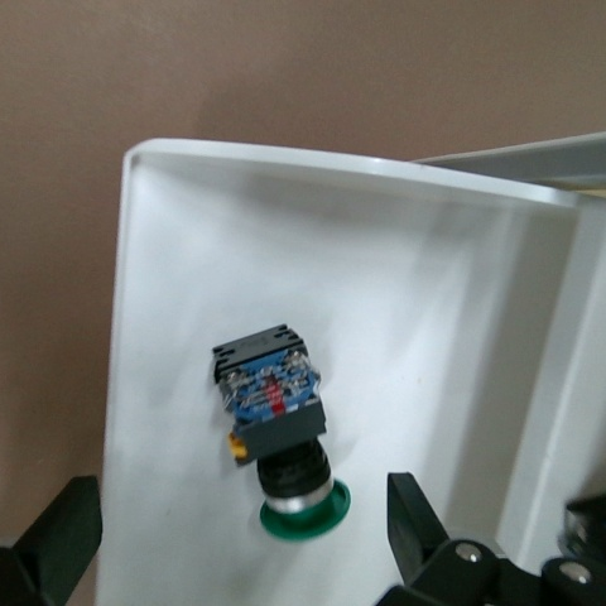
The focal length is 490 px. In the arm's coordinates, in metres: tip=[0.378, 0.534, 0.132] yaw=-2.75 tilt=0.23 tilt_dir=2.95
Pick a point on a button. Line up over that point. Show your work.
Button: at (275, 424)
Where the gripper would land: (234, 447)
Offset right in the image: about 0.016 m
Offset up in the image: about 0.010 m
Image right, in the arm's axes = (cos(yaw), sin(yaw)) = (cos(-2.75), sin(-2.75)) = (-0.924, -0.382)
Image up, in the arm's axes = (-sin(yaw), cos(yaw)) = (0.382, -0.924)
Move = offset right * image right + offset up * image up = 0.016 * (-0.924, -0.382) + 0.010 * (0.382, -0.924) = (-0.011, -0.015) m
New position = tip + move = (0.378, 0.534) + (-0.011, -0.015) = (0.367, 0.519) m
Distance to move = sqrt((-0.011)^2 + (-0.015)^2) = 0.019 m
Already lined up (within 0.02 m)? 0.019 < 0.02, so yes
